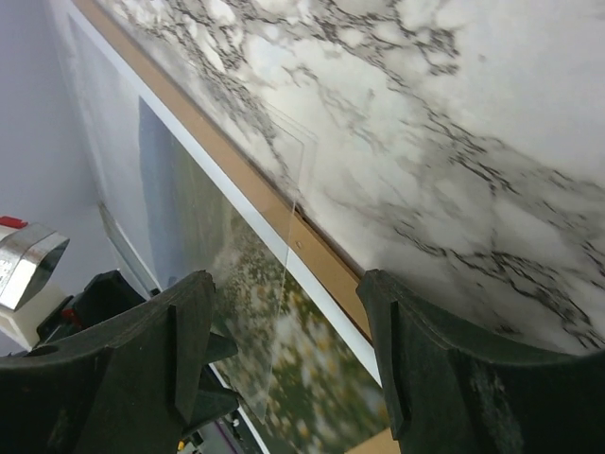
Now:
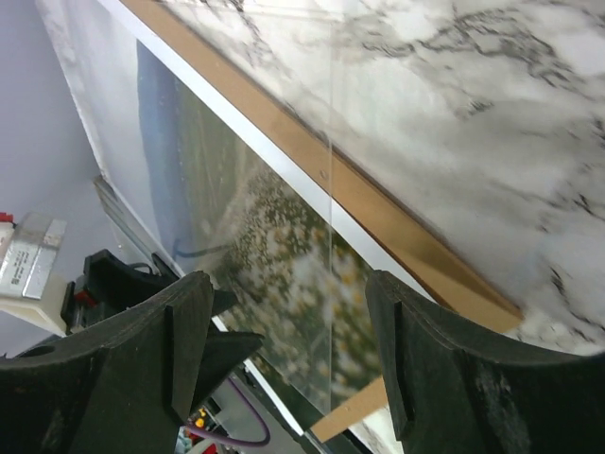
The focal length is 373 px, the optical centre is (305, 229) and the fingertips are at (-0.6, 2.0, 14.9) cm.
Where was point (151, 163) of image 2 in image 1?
[149, 204]
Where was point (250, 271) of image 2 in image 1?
[236, 321]
